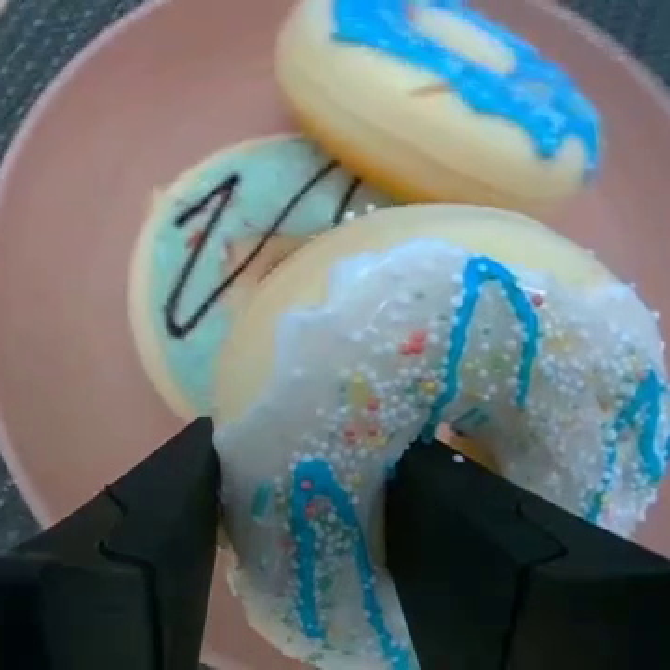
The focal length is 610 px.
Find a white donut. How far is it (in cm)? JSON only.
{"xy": [404, 334], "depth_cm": 7.8}
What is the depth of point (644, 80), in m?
0.16
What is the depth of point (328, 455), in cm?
8.2
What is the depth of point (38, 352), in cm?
14.4
